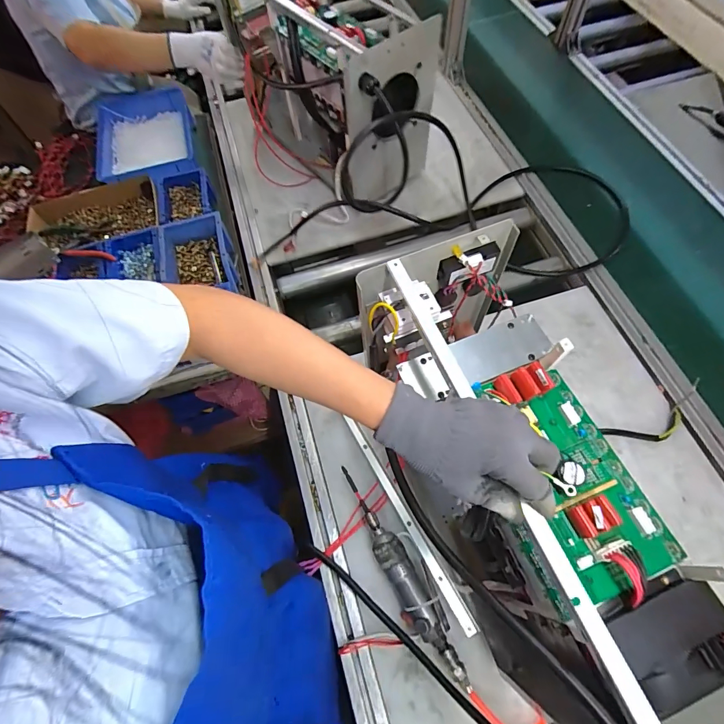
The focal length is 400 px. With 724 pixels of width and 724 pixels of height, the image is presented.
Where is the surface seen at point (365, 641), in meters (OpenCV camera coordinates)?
(0.004, 0.375, 0.539)

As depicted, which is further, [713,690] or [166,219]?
[166,219]

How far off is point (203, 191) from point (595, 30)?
4.193 feet

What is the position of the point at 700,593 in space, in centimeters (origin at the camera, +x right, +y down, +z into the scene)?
(28.7, 19.7, 34.1)

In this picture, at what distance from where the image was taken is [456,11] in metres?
0.926

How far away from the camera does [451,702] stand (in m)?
0.524

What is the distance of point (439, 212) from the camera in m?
0.926

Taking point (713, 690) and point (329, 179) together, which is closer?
point (713, 690)

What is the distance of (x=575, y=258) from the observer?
2.717ft

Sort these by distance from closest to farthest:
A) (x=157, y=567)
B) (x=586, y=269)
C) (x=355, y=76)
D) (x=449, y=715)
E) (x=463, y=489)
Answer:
(x=157, y=567), (x=463, y=489), (x=449, y=715), (x=355, y=76), (x=586, y=269)

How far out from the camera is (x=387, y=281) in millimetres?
470

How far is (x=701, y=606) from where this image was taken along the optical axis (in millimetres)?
337

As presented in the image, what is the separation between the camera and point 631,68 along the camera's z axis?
1172 millimetres

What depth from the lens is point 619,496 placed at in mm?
380

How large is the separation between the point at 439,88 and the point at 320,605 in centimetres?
113.3

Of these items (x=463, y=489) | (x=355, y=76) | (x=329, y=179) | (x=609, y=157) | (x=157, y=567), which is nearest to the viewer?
(x=157, y=567)

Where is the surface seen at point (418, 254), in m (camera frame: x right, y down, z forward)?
(0.064, -0.122, 0.453)

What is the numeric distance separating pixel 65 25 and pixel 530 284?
4.045ft

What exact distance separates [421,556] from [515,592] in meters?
0.133

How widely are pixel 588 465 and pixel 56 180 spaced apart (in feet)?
3.952

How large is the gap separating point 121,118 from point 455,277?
98.1cm

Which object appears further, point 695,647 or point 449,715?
point 449,715

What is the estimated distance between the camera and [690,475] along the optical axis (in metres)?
0.625
